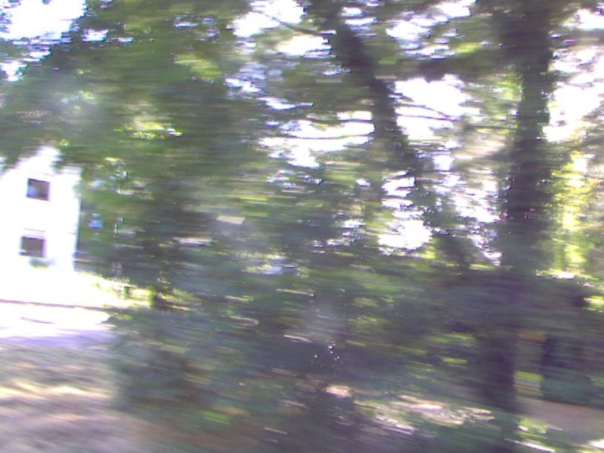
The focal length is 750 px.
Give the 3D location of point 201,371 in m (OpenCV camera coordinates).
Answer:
(-0.63, 0.89, 4.83)

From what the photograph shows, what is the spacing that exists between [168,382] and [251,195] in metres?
1.18

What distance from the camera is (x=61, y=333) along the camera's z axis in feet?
50.9

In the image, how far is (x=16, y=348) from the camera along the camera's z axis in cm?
1114

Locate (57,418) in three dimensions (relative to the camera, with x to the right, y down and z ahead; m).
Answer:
(-2.02, 1.56, 6.41)

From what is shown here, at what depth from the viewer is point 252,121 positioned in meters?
5.11

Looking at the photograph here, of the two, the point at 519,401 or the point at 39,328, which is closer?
the point at 519,401

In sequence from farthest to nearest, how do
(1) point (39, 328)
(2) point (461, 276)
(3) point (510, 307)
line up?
(1) point (39, 328), (2) point (461, 276), (3) point (510, 307)

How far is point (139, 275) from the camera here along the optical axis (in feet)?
17.7

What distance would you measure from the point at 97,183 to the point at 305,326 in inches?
122

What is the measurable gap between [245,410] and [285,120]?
6.51 feet

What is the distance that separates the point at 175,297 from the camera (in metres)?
4.85

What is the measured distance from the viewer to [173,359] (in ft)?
15.6

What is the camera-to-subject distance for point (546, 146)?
3778 millimetres

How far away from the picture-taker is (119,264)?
5.21 m

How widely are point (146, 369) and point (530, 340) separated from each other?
2.53 m

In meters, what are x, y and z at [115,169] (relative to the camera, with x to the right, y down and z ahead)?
(-1.29, -0.37, 5.66)

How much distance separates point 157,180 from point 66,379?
3.87m

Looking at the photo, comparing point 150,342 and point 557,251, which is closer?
point 150,342

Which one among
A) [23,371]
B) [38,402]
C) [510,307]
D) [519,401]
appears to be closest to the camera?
[510,307]

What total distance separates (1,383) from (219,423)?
423cm

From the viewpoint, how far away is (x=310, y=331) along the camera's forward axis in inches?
183

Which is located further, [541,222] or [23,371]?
[23,371]
